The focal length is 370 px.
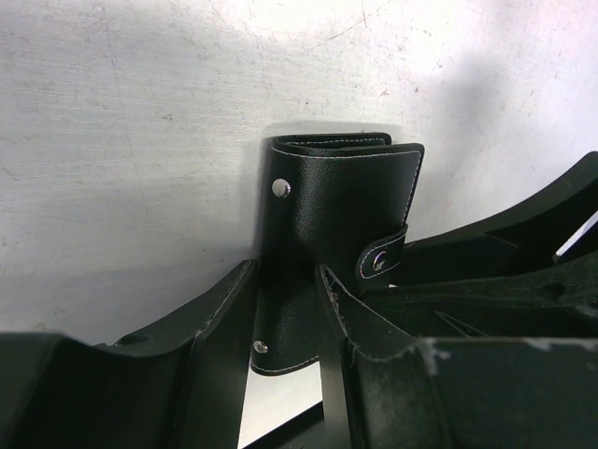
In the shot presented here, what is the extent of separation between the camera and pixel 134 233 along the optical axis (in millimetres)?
113

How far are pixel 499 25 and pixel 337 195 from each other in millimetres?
151

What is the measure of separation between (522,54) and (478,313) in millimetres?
183

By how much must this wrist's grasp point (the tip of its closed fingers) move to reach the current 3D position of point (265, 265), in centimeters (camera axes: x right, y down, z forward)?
(-0.8, -0.2, 0.0)

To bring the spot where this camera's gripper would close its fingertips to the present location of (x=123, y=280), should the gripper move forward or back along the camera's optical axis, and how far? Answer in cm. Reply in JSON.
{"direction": "back", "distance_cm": 3.3}

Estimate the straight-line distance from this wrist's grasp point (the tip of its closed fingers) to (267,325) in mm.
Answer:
29

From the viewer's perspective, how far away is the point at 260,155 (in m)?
0.133

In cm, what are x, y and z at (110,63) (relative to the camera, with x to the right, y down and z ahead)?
(-4.7, -4.2, 9.2)

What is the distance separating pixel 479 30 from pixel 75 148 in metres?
0.200

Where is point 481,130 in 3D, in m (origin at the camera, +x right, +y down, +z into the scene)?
(0.120, -0.064, 0.237)

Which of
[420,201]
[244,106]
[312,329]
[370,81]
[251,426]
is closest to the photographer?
[244,106]

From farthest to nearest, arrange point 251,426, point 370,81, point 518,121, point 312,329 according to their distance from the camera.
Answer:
point 518,121
point 251,426
point 312,329
point 370,81

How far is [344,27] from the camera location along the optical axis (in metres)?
0.134

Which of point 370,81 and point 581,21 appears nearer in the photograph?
point 370,81

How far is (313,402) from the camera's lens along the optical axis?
232 mm

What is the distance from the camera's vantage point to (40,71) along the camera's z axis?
8.4cm

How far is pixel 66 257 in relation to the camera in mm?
103

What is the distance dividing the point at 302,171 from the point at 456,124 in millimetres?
129

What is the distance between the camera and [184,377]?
0.058 metres

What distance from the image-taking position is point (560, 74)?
0.286 metres

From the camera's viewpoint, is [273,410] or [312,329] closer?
[312,329]

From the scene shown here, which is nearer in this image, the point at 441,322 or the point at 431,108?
the point at 441,322

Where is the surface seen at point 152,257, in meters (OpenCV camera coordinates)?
(-0.047, 0.009, 0.120)

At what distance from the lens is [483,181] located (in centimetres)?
26.8

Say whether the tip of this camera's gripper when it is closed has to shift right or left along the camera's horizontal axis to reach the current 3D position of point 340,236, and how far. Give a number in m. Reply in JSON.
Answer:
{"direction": "right", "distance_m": 0.023}

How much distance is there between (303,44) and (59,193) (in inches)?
3.52

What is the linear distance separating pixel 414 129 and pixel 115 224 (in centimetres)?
14.7
